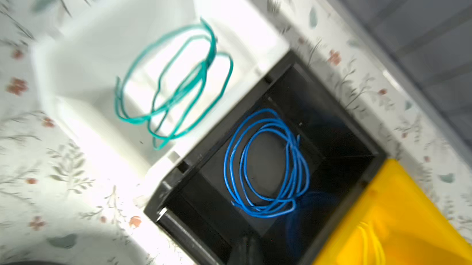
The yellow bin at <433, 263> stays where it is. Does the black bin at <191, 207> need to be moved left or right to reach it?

right

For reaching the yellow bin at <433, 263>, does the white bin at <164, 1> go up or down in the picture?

down

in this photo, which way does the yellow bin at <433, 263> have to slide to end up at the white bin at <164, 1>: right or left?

left

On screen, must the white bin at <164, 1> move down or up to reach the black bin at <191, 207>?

down

